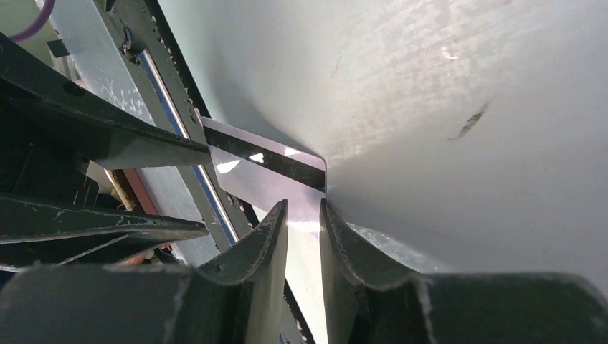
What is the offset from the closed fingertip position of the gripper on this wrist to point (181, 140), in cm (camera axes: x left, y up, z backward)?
(7.3, 3.6, -3.4)

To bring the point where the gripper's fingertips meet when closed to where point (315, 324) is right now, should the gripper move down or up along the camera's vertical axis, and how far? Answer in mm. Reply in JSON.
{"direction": "down", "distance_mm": 101}

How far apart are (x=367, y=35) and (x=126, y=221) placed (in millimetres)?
137

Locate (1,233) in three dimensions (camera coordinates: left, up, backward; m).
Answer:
(0.120, -0.024, -0.121)

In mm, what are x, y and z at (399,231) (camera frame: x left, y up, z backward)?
(-36, -23, -120)

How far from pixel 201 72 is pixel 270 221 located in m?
0.122

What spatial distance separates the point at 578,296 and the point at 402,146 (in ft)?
0.237

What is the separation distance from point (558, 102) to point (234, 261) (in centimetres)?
8.1

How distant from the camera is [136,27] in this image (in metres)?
0.233

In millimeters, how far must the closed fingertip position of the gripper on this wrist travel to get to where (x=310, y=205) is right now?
8

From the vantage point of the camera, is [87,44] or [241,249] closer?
[241,249]

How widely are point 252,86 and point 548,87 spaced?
0.396 ft

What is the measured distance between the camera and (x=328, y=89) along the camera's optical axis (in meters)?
0.114

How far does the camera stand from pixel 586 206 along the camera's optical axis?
6.9cm

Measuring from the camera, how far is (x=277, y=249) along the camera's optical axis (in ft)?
0.312

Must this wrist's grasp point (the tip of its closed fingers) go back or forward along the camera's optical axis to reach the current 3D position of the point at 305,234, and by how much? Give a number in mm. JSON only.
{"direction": "forward", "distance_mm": 30}

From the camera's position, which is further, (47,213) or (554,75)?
(47,213)

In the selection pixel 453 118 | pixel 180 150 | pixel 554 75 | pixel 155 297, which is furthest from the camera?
pixel 180 150

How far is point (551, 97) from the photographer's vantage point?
2.57 inches

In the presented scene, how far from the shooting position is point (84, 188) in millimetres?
189

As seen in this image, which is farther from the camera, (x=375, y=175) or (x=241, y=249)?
(x=375, y=175)

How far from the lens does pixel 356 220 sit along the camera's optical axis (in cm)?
13.7

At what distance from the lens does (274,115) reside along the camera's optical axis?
0.149 meters

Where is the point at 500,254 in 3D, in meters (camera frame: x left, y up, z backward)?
(-0.057, -0.024, -0.091)

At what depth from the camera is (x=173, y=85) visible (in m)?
0.230

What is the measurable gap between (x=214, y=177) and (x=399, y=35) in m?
0.205

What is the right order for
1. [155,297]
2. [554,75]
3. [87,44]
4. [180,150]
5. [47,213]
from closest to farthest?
[155,297] < [554,75] < [47,213] < [180,150] < [87,44]
